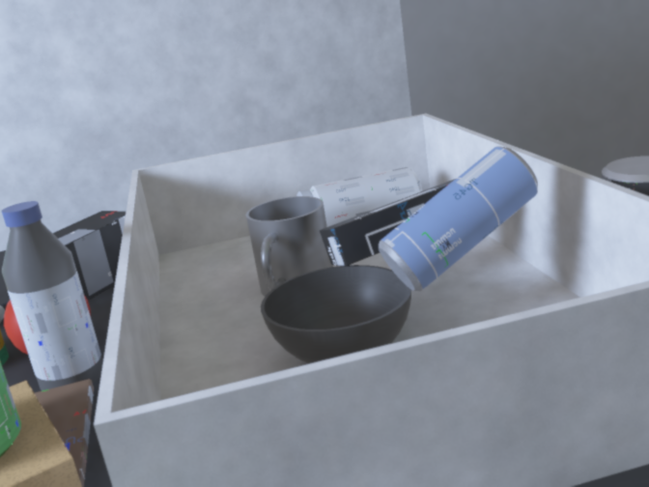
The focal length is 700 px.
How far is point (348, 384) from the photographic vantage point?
1.206 ft

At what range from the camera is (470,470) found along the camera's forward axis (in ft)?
1.32

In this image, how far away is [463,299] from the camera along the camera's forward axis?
0.68 meters

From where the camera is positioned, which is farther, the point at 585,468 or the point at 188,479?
the point at 585,468

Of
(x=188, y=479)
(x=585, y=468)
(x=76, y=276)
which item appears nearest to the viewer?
(x=188, y=479)

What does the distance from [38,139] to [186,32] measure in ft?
0.91

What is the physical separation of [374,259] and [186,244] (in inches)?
10.82

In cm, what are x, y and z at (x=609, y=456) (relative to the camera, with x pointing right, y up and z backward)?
(17.2, -12.9, -42.4)

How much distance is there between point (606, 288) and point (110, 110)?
2.560ft

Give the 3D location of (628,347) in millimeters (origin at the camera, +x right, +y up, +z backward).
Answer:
(174, -59, -402)

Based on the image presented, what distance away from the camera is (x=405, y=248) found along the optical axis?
21.80 inches

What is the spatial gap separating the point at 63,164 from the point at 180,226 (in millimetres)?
271

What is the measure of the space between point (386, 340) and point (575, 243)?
20.5 centimetres

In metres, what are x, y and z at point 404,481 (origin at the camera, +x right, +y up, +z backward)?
(0.045, -0.134, -0.395)

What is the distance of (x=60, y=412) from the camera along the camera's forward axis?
22.65 inches

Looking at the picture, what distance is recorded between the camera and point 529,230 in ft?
2.35

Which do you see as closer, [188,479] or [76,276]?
[188,479]

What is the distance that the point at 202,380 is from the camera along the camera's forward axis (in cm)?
60.4

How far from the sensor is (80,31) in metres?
1.03

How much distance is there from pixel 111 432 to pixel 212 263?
53.2cm

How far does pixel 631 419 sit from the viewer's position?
41.9cm

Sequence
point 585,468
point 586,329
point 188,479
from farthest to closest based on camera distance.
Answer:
point 585,468 → point 586,329 → point 188,479

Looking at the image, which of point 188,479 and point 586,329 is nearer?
point 188,479
